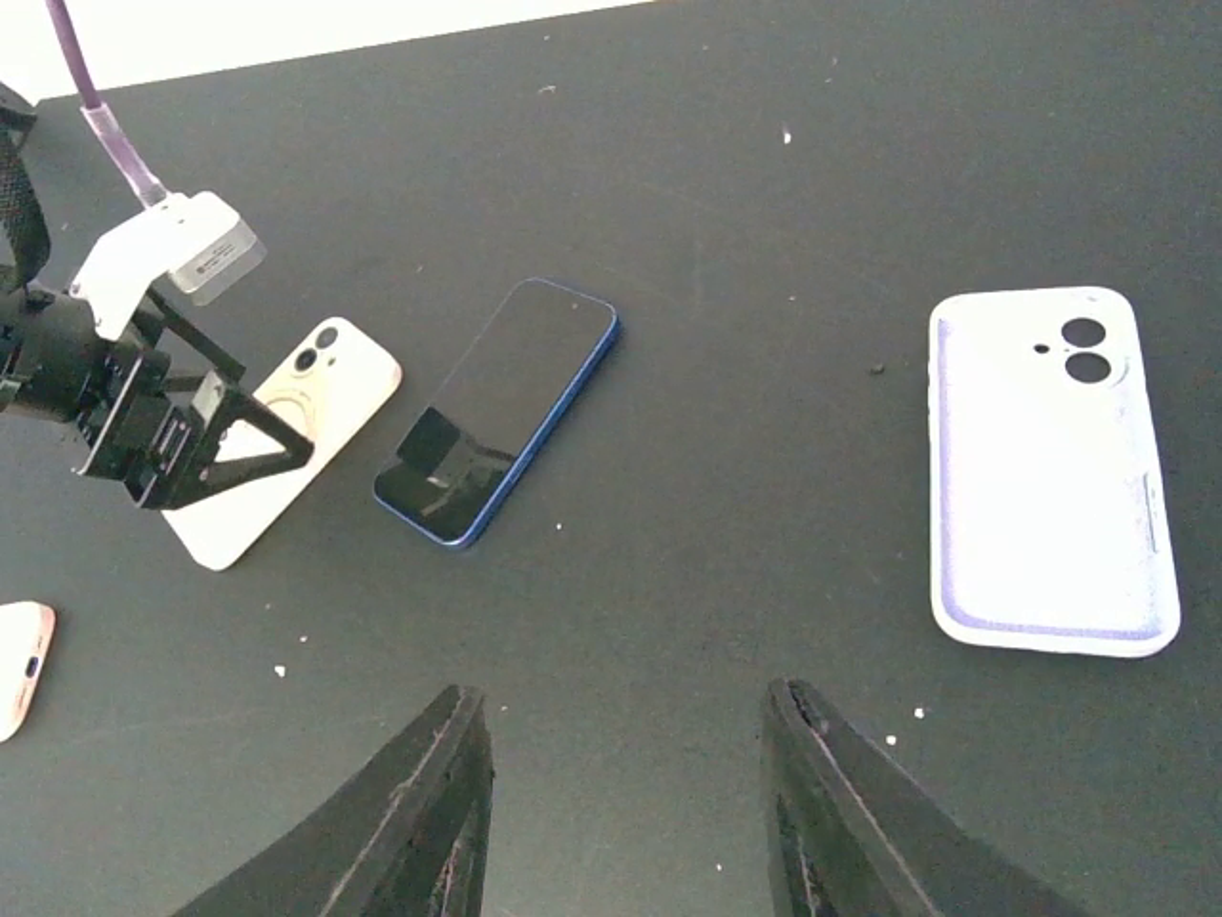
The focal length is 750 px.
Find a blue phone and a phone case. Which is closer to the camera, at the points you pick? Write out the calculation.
Blue phone: at (461, 459), depth ≈ 37.4 cm
Phone case: at (1051, 535), depth ≈ 27.4 cm
Comparison: 27.4 < 37.4
Closer: phone case
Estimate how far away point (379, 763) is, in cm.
7.0
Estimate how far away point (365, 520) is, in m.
0.38
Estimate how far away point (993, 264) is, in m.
0.34
